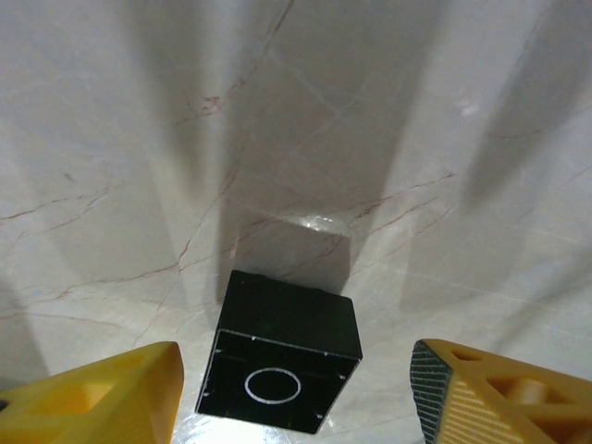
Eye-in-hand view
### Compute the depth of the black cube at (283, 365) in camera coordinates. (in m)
0.080 meters

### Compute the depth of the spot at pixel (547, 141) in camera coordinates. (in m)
0.077 meters

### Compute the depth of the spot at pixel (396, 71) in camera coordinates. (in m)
0.071 meters

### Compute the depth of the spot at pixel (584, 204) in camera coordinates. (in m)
0.085 meters

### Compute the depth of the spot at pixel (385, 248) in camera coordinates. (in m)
0.092 meters

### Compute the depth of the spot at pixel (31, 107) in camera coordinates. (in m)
0.075 meters

